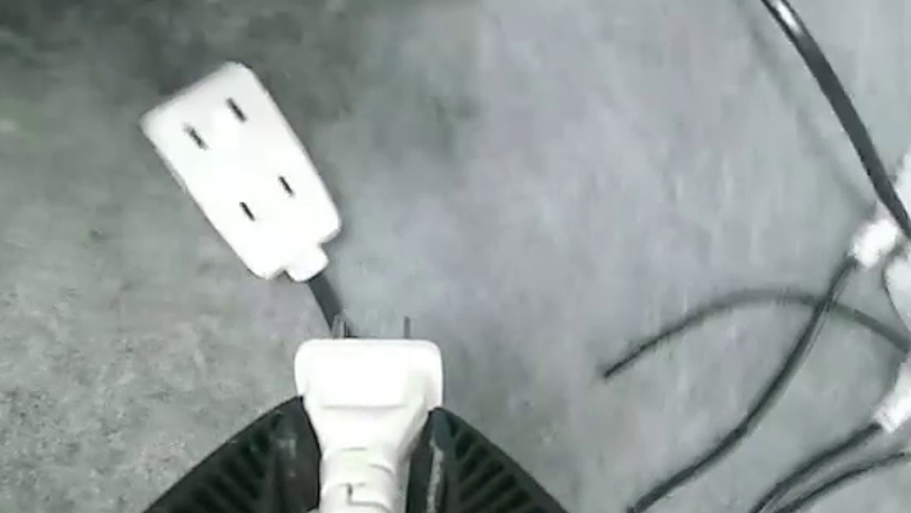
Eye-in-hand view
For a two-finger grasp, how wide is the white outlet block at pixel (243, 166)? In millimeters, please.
About 31 millimeters, judging by the image.

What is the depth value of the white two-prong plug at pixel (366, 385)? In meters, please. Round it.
Its depth is about 0.12 meters.

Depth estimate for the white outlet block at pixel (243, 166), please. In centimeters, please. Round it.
19 centimeters or so.

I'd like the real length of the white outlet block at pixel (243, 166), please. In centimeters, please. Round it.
6 centimeters, roughly.

